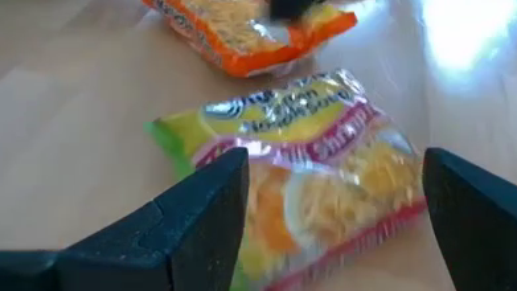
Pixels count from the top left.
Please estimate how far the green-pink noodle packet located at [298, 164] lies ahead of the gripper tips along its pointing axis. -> 89 millimeters
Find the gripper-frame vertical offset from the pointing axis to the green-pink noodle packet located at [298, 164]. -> down 51 millimeters
